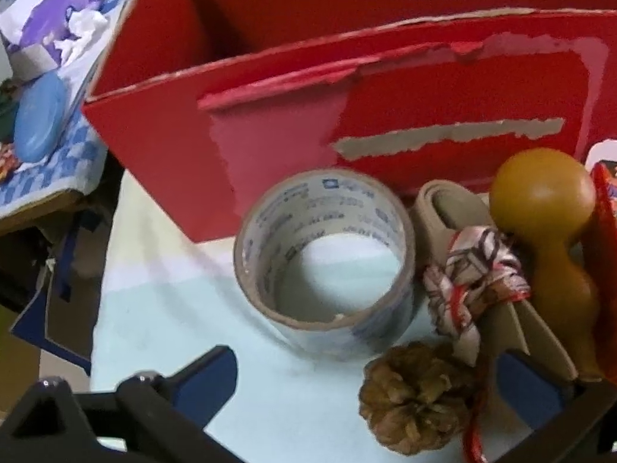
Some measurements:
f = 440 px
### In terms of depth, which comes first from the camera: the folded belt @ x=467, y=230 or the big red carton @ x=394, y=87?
big red carton

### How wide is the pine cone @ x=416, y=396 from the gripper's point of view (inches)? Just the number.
2.1

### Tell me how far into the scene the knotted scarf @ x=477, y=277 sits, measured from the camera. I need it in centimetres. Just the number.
20.0

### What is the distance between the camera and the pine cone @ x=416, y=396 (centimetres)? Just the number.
18.8

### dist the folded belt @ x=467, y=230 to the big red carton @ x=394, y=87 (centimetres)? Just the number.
7.7

